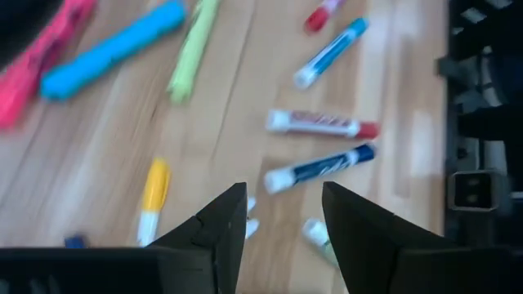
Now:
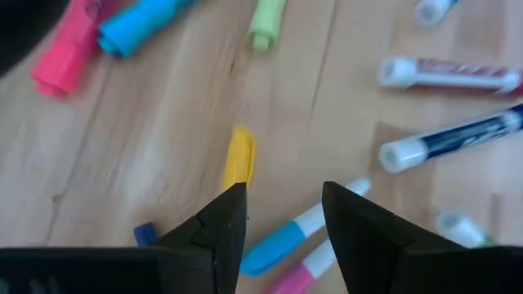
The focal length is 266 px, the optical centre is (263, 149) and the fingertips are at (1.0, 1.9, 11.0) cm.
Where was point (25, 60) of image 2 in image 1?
out of view
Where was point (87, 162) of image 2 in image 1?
[21, 186]
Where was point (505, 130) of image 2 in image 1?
[347, 163]
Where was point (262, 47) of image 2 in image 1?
[178, 99]
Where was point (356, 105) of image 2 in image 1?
[249, 143]
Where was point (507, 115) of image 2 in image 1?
[350, 153]
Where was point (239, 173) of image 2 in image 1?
[155, 195]
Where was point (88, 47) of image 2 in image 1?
[28, 93]
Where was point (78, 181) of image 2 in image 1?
[11, 203]
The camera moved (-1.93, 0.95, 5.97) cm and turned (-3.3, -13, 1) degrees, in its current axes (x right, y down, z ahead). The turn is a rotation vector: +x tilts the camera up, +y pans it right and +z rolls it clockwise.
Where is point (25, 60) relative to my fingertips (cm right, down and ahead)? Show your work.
Same point in image 1: out of view, so can't triangulate
Estimated depth ≈ 14.4 cm
Right of the camera = (x - centre x) · depth / focal length = (25 - 263) · 14.4 / 266 = -12.9 cm
Down from the camera = (y - centre y) · depth / focal length = (60 - 149) · 14.4 / 266 = -4.8 cm
Offset = (right, down, depth) - fingertips = (-12.9, -4.8, 14.4) - (1.0, 1.9, 11.0) = (-13.9, -6.7, 3.4) cm
If I closed now, would that point be between the fingertips? no
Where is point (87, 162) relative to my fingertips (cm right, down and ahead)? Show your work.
Same point in image 1: (21, 186)
Lens distortion: small
With the camera's turn undone = (21, 186) rotated by (3.3, 13, -1) degrees = (115, 169)
Parallax in x = 115 - 87 = 28 px
Pixels from centre = 115 - 263 = -148 px
Depth = (focal length · move right - pixels from centre · move ahead) / parallax = (266 · (-1.93) - (-148) · 5.97) / 28 = (-513.38 - (-883.56)) / 28 = 370.18 / 28 = 13.2 cm
Right of the camera ≈ -8.9 cm
Down from the camera ≈ 0.7 cm
Offset = (right, down, depth) - fingertips = (-8.9, 0.7, 13.2) - (1.0, 1.9, 11.0) = (-9.9, -1.2, 2.2) cm
If I closed now, would that point be between the fingertips? no
